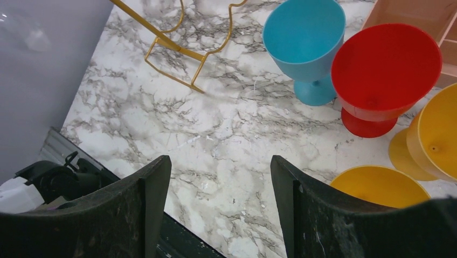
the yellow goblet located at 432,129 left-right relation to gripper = Right
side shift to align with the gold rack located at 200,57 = Left 2 inches
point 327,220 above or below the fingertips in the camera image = Below
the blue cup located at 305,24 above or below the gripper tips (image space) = Above
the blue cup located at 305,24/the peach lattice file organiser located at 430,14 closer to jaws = The blue cup
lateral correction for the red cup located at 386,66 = Right 6 inches
